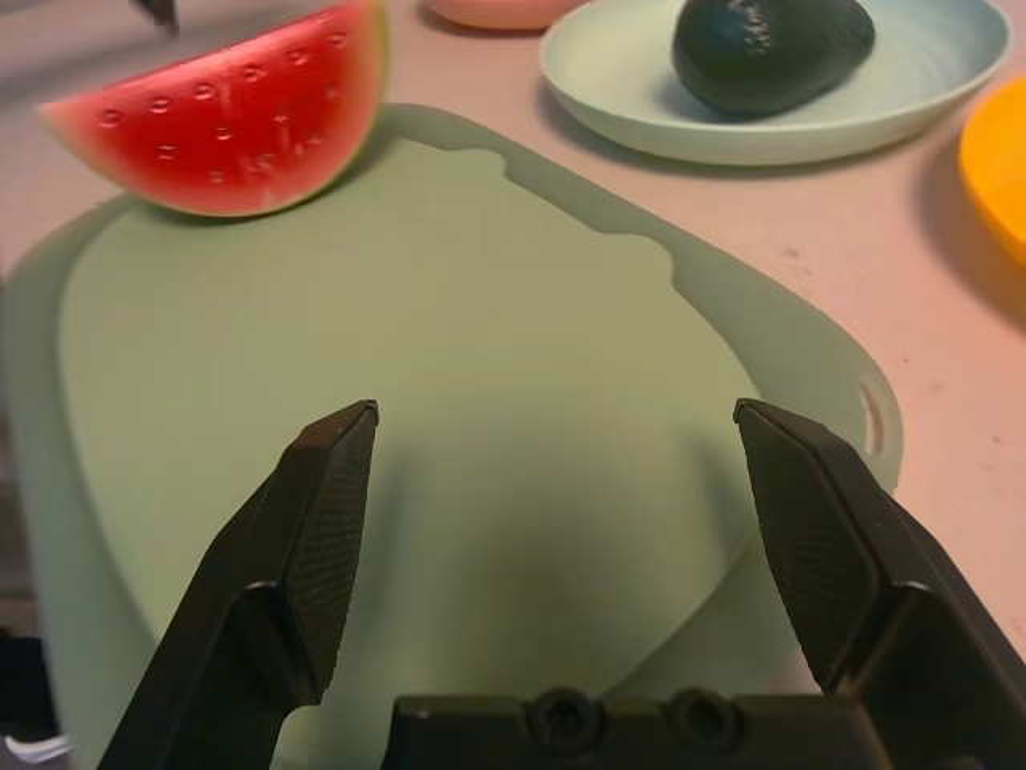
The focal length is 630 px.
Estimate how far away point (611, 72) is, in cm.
28.5
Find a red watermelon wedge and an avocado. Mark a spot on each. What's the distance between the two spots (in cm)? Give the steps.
Red watermelon wedge: at (244, 129), depth ≈ 22.0 cm
Avocado: at (749, 56), depth ≈ 21.9 cm
Gap in the image plane ≈ 17.9 cm
Depth gap = 22.0 − 21.9 = 0.1 cm
Straight-line distance = √(gap in the image plane² + depth gap²) = √(17.9² + 0.1²) = 17.9 cm
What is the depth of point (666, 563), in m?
0.130
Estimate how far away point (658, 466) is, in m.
0.146
